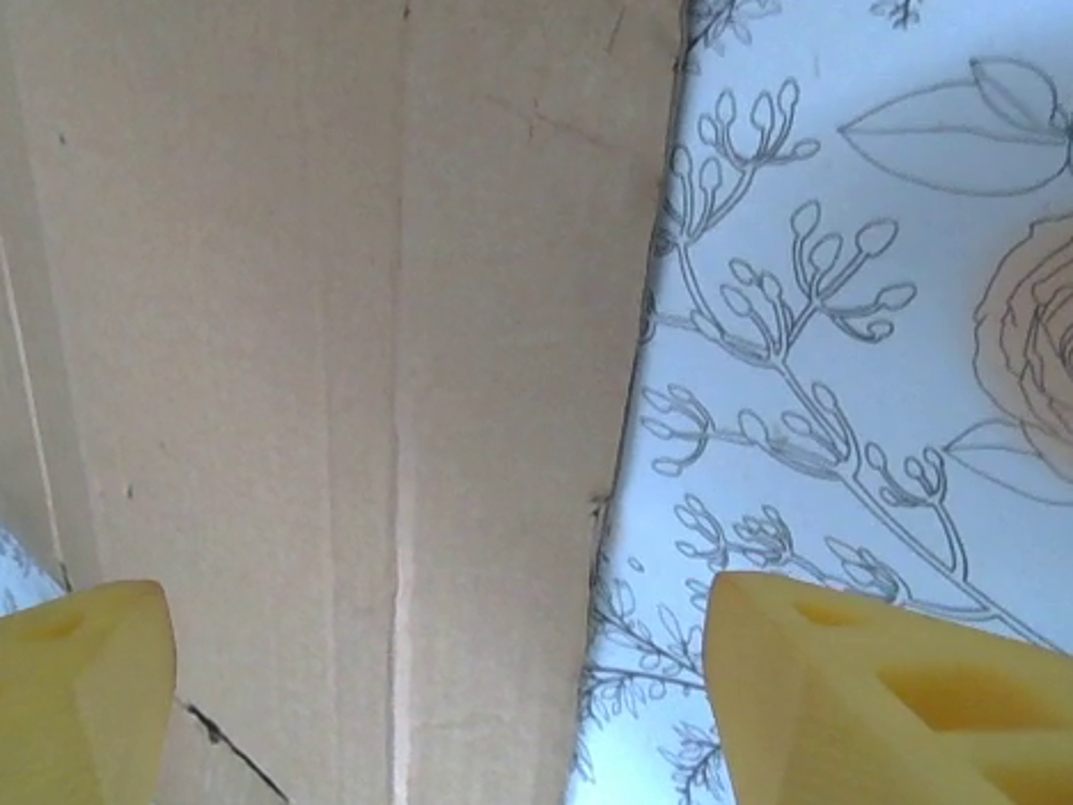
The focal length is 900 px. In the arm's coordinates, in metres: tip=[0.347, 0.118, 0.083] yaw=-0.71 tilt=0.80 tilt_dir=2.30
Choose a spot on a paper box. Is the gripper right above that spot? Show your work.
Paper box: pixel (333, 186)
Spot straight below the gripper: (759, 391)
Offset right in the image ≈ -0.096 m
Offset up in the image ≈ 0.018 m
Image right, in the arm's axes = (cos(yaw), sin(yaw)) = (cos(-0.71), sin(-0.71)) = (0.758, -0.652)
Image up, in the arm's axes = (-sin(yaw), cos(yaw)) = (0.652, 0.758)
Move = offset right * image right + offset up * image up = -0.096 * (0.758, -0.652) + 0.018 * (0.652, 0.758) = (-0.061, 0.076) m
New position = tip + move = (0.347, 0.118) + (-0.061, 0.076) = (0.286, 0.194) m
Distance to move = sqrt((-0.061)^2 + 0.076^2) = 0.097 m
Lined up (within 0.02 m)? 0.097 >= 0.02, so no
